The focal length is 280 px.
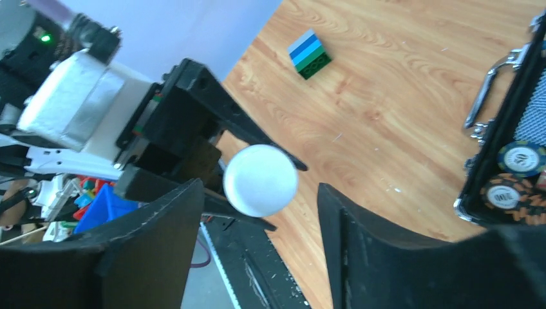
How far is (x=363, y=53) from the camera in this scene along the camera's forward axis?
0.487 meters

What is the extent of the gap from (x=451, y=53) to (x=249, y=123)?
355 millimetres

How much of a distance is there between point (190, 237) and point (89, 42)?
0.333 ft

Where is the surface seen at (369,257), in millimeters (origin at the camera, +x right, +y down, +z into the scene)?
(25, 26, 68)

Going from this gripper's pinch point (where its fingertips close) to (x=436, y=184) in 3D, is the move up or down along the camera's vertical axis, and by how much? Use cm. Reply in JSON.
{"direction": "down", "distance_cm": 2.3}

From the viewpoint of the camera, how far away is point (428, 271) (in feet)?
0.157

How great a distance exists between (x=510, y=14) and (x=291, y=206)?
41.2 centimetres

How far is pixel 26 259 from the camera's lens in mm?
45

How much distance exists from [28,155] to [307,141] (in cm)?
44.6

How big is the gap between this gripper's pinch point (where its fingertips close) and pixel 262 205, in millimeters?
21

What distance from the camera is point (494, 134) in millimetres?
303

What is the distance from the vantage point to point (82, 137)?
0.149m

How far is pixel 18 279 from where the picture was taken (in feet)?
0.151

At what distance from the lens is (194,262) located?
1.936 feet

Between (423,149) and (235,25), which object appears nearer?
(423,149)

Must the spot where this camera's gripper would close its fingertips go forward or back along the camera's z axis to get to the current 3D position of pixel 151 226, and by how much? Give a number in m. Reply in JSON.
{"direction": "back", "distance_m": 0.062}

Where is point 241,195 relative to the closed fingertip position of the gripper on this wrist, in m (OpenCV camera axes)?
(-0.011, 0.007, 0.016)

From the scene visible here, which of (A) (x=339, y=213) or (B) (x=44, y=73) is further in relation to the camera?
(B) (x=44, y=73)

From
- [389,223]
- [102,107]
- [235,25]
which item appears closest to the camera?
[389,223]

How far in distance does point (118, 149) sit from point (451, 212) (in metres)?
0.366

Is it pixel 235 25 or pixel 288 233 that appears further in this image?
pixel 235 25

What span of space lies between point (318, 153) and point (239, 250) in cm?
23.6

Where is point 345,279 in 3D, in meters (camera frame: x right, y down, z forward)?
(0.025, 0.041, 0.090)

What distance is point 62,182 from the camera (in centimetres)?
120.6

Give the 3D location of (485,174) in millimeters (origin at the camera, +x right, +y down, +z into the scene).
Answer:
(236, 24, 300)

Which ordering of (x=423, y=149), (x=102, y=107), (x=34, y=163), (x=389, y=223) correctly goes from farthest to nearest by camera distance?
1. (x=34, y=163)
2. (x=423, y=149)
3. (x=102, y=107)
4. (x=389, y=223)

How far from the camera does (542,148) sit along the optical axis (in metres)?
0.283
